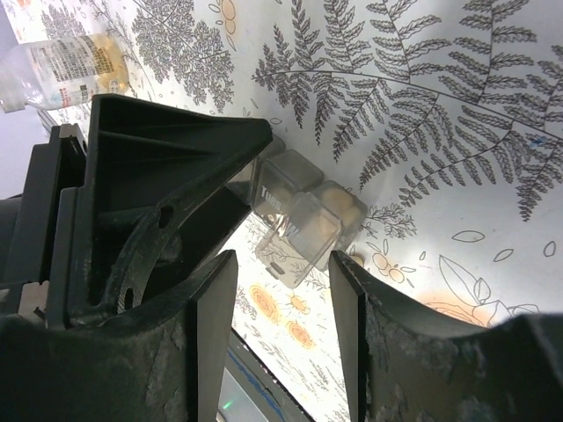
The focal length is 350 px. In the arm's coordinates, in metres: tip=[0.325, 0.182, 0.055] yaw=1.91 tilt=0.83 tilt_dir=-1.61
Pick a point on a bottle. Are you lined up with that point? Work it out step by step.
Bottle: at (55, 74)
Going straight down, the gripper lands at: (309, 240)
Offset right in the image ≈ -0.240 m
Offset up in the image ≈ 0.045 m
Image right, in the arm's axes = (cos(yaw), sin(yaw)) = (cos(1.91), sin(1.91)) = (-0.333, 0.943)
Image up, in the arm's axes = (-sin(yaw), cos(yaw)) = (-0.943, -0.333)
Move = offset right × image right + offset up × image up = -0.240 × (-0.333, 0.943) + 0.045 × (-0.943, -0.333) = (0.037, -0.241) m
Goal = tip + move = (0.325, 0.182) + (0.037, -0.241) = (0.362, -0.059) m
Distance to move = √(0.037² + (-0.241)²) = 0.244 m
Lined up (within 0.02 m)? 0.244 ≥ 0.02, so no
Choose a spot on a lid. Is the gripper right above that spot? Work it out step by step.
Lid: at (16, 96)
Going straight down, the gripper lands at: (309, 240)
Offset right in the image ≈ -0.245 m
Offset up in the image ≈ 0.032 m
Image right, in the arm's axes = (cos(yaw), sin(yaw)) = (cos(1.91), sin(1.91)) = (-0.333, 0.943)
Image up, in the arm's axes = (-sin(yaw), cos(yaw)) = (-0.943, -0.333)
Move = offset right × image right + offset up × image up = -0.245 × (-0.333, 0.943) + 0.032 × (-0.943, -0.333) = (0.051, -0.242) m
Goal = tip + move = (0.325, 0.182) + (0.051, -0.242) = (0.376, -0.060) m
Distance to move = √(0.051² + (-0.242)²) = 0.247 m
Lined up (within 0.02 m)? 0.247 ≥ 0.02, so no
